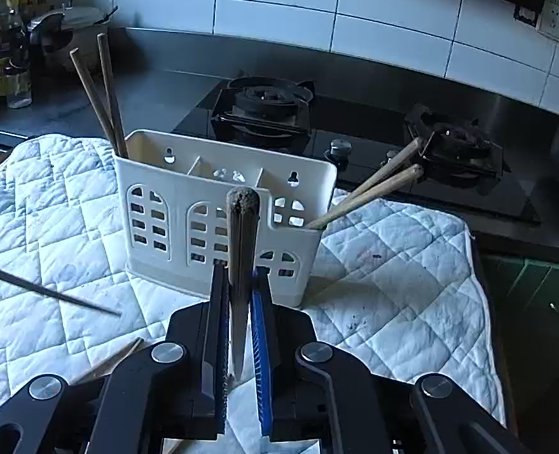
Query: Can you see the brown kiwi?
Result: Nope.
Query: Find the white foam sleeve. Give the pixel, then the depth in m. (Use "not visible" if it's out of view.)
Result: not visible
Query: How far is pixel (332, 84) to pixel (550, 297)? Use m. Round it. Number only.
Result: 0.75
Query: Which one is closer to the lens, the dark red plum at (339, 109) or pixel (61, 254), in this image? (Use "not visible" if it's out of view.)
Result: not visible
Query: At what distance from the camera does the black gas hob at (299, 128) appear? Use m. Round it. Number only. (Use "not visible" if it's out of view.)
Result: 0.77
